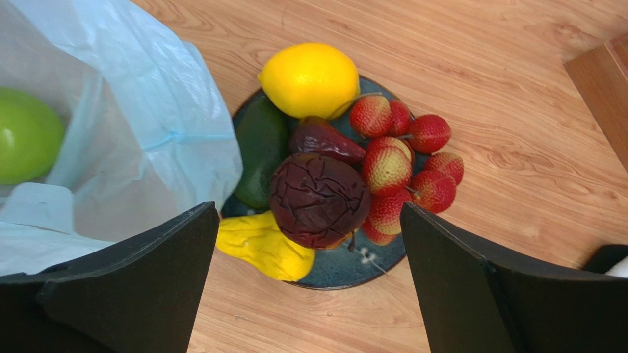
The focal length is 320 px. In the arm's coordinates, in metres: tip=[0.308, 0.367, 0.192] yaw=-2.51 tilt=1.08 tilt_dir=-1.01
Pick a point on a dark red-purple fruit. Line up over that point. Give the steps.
Dark red-purple fruit: at (319, 200)
Spot straight below the gripper: (300, 217)
Error right in the image ≈ 0.011 m
Error up in the image ≈ 0.010 m
Image right, in the arm's axes = (cos(yaw), sin(yaw)) = (cos(-2.51), sin(-2.51)) = (-0.807, -0.590)
Image up, in the arm's axes = (-sin(yaw), cos(yaw)) = (0.590, -0.807)
Move = error right × image right + error up × image up = 0.011 × (-0.807, -0.590) + 0.010 × (0.590, -0.807) = (-0.003, -0.015) m
Target = tip + move = (0.308, 0.367) + (-0.003, -0.015) = (0.305, 0.352) m
Length of the move = √((-0.003)² + (-0.015)²) = 0.015 m
Lined up before the move (within 0.02 m)? 0.015 < 0.02, so yes
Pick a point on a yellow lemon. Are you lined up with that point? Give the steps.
Yellow lemon: at (308, 77)
Spot straight below the gripper: (300, 217)
Error right in the image ≈ 0.009 m
Error up in the image ≈ 0.115 m
Image right, in the arm's axes = (cos(yaw), sin(yaw)) = (cos(-2.51), sin(-2.51)) = (-0.807, -0.590)
Image up, in the arm's axes = (-sin(yaw), cos(yaw)) = (0.590, -0.807)
Move = error right × image right + error up × image up = 0.009 × (-0.807, -0.590) + 0.115 × (0.590, -0.807) = (0.061, -0.098) m
Target = tip + move = (0.308, 0.367) + (0.061, -0.098) = (0.369, 0.269) m
Length of the move = √(0.061² + (-0.098)²) = 0.115 m
Lined up (within 0.02 m)? 0.115 ≥ 0.02, so no
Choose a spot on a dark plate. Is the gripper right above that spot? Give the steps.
Dark plate: at (345, 268)
Spot straight below the gripper: (300, 217)
Error right in the image ≈ 0.050 m
Error up in the image ≈ -0.042 m
Image right, in the arm's axes = (cos(yaw), sin(yaw)) = (cos(-2.51), sin(-2.51)) = (-0.807, -0.590)
Image up, in the arm's axes = (-sin(yaw), cos(yaw)) = (0.590, -0.807)
Move = error right × image right + error up × image up = 0.050 × (-0.807, -0.590) + (-0.042) × (0.590, -0.807) = (-0.065, 0.004) m
Target = tip + move = (0.308, 0.367) + (-0.065, 0.004) = (0.243, 0.371) m
Length of the move = √((-0.065)² + 0.004²) = 0.065 m
Lined up (within 0.02 m)? 0.065 ≥ 0.02, so no
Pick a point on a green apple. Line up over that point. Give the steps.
Green apple: at (31, 125)
Spot straight below the gripper: (300, 217)
Error right in the image ≈ -0.209 m
Error up in the image ≈ 0.076 m
Image right, in the arm's axes = (cos(yaw), sin(yaw)) = (cos(-2.51), sin(-2.51)) = (-0.807, -0.590)
Image up, in the arm's axes = (-sin(yaw), cos(yaw)) = (0.590, -0.807)
Move = error right × image right + error up × image up = -0.209 × (-0.807, -0.590) + 0.076 × (0.590, -0.807) = (0.214, 0.062) m
Target = tip + move = (0.308, 0.367) + (0.214, 0.062) = (0.522, 0.429) m
Length of the move = √(0.214² + 0.062²) = 0.223 m
Lined up before the move (within 0.02 m)? 0.223 ≥ 0.02, so no
